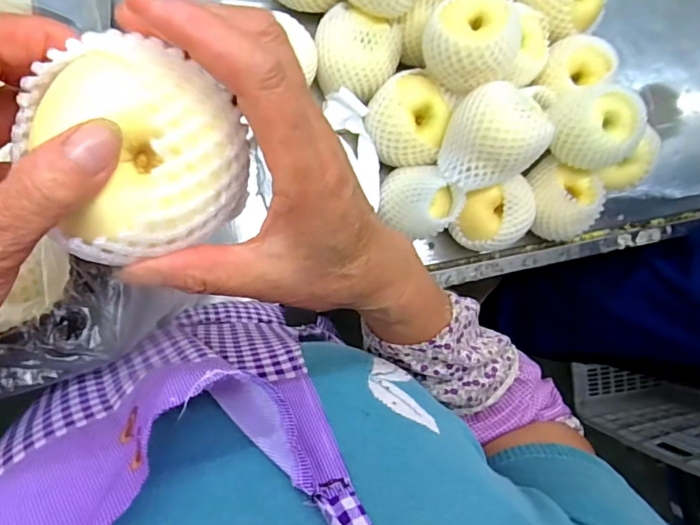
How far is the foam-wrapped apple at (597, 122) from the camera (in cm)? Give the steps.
Edge pixels: (548, 115), (647, 115)
Actual size ~ 10.5 cm
Size in the image = 647 - 548 = 99 px
Focal length ~ 490 px
Depth = focal length * actual size / size in the image = 490 * 10.5 / 99 = 52.0 cm
